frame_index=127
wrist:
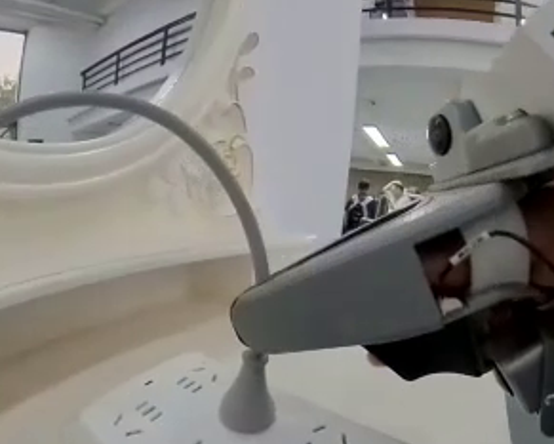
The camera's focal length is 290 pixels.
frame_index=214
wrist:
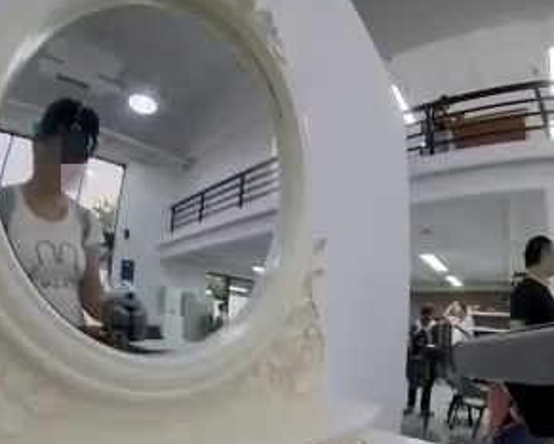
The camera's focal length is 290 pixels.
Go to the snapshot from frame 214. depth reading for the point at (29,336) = 20.3 cm.
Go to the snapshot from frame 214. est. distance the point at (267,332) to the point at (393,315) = 66.0 cm.
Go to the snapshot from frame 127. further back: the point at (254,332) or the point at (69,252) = The point at (69,252).
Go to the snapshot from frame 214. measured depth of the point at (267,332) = 42.7 cm.
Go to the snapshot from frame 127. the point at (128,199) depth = 31.9 cm.
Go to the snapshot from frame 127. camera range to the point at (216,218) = 45.1 cm.
